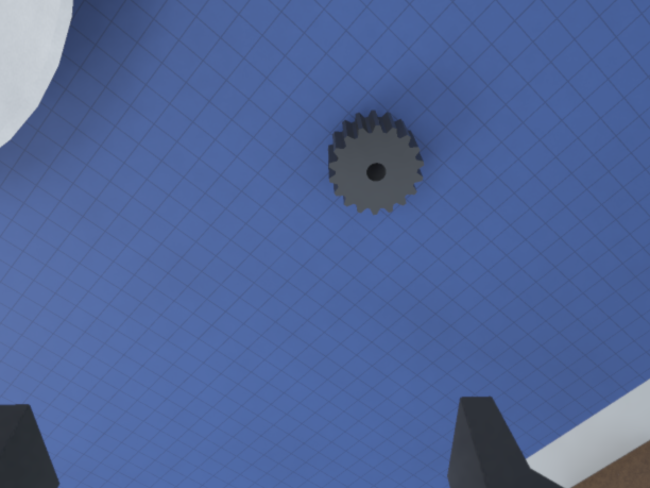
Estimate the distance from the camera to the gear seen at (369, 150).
Roughly 0.170 metres

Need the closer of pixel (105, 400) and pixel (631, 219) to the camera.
Pixel (631, 219)

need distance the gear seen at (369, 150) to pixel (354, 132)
Roughly 0.008 metres

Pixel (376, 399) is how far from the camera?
Roughly 0.242 metres

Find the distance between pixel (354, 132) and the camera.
Roughly 0.173 metres

